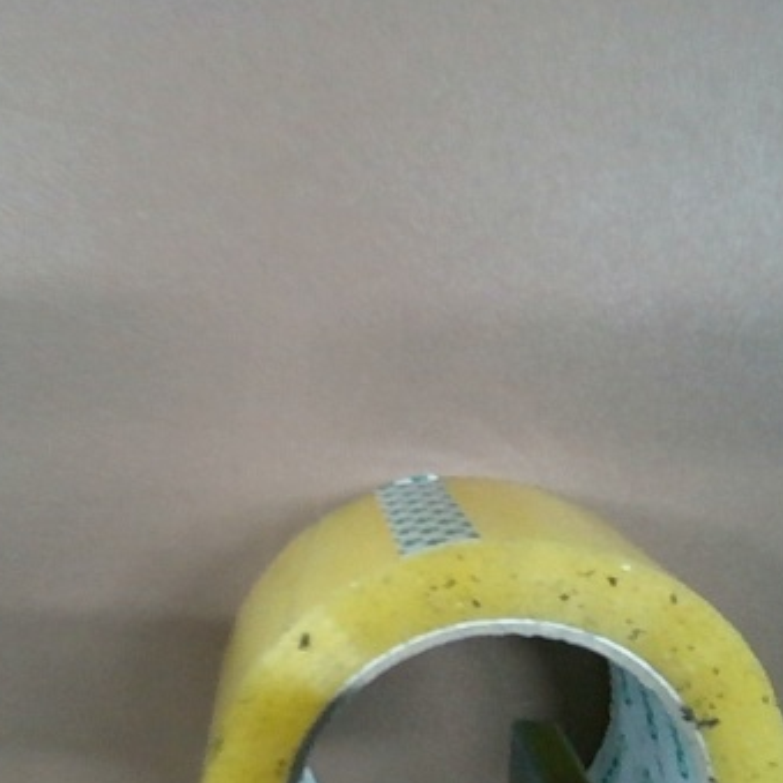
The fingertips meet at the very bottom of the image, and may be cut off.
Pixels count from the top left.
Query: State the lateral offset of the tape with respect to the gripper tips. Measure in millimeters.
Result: 31 mm to the right
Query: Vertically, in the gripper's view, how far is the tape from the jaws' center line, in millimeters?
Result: 42 mm up
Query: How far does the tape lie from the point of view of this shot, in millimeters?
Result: 148 mm
